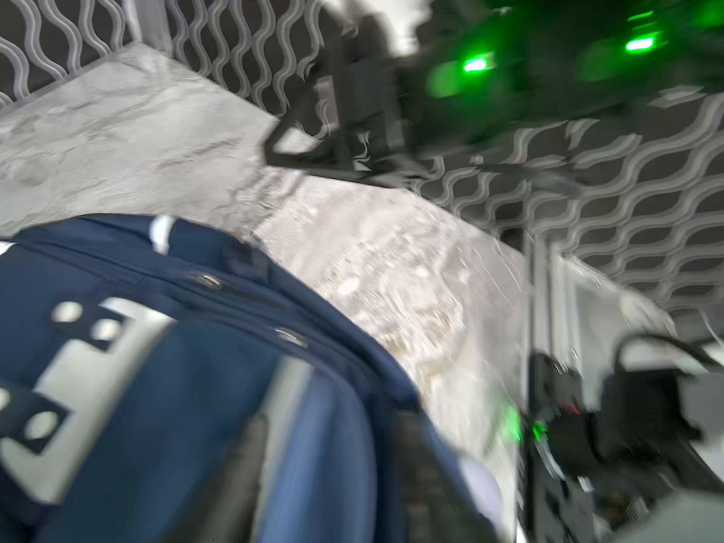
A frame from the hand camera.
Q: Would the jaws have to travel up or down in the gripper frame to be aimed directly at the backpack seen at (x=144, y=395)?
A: Down
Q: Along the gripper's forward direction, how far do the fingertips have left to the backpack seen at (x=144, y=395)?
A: About 7.6 centimetres
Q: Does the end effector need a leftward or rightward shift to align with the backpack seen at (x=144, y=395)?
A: Left
